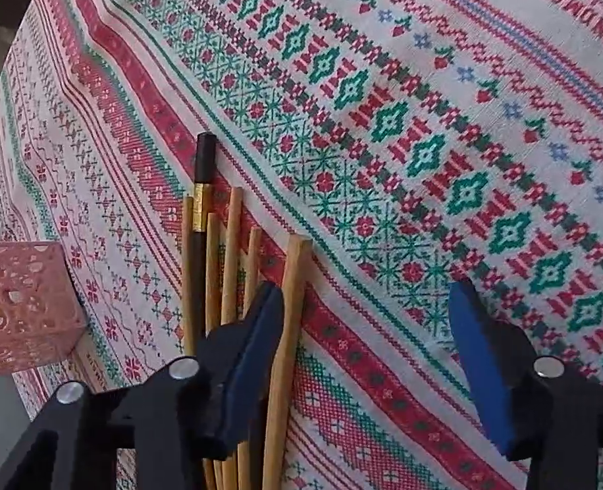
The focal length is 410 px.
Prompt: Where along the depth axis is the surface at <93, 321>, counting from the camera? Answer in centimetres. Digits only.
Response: 24.2

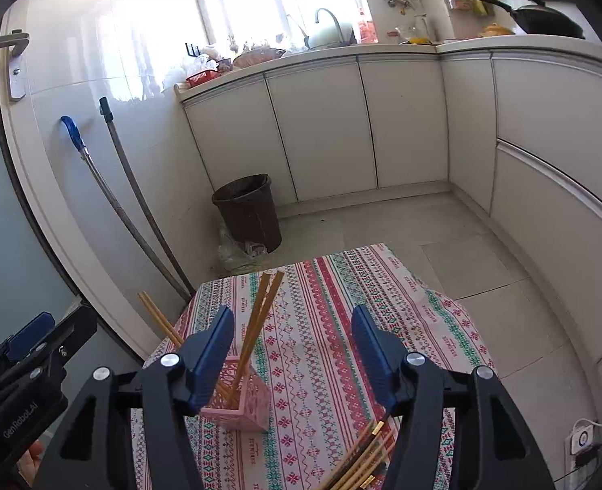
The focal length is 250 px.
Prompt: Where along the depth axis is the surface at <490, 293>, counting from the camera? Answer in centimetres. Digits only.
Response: 62.0

